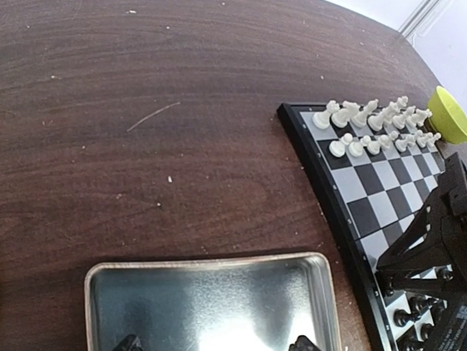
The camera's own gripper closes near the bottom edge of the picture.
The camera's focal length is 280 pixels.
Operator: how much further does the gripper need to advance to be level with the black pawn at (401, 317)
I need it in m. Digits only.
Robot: 0.069
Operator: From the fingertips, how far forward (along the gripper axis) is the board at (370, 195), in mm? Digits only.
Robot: 155
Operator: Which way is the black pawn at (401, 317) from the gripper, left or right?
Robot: right
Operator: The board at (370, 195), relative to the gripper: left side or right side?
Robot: right
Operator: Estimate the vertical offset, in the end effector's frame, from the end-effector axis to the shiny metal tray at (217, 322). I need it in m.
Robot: down 0.053
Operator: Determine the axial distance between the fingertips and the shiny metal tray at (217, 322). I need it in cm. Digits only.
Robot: 6.1
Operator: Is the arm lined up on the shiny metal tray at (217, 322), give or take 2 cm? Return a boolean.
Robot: false
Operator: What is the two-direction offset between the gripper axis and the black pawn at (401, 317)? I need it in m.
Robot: right 0.155, down 0.076
